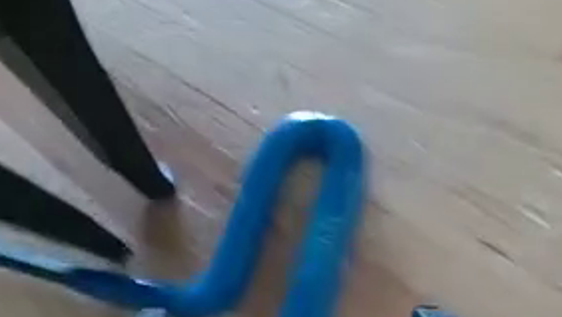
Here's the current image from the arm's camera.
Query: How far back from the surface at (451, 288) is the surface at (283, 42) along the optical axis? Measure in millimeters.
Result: 41 millimeters
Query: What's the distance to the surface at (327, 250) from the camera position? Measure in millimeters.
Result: 143 millimeters
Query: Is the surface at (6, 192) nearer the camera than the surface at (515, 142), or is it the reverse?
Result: The surface at (6, 192)
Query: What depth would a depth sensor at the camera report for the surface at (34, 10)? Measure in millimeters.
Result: 126 millimeters
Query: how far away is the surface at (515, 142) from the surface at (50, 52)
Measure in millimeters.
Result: 101 millimeters
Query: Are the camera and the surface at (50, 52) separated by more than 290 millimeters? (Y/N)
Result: N
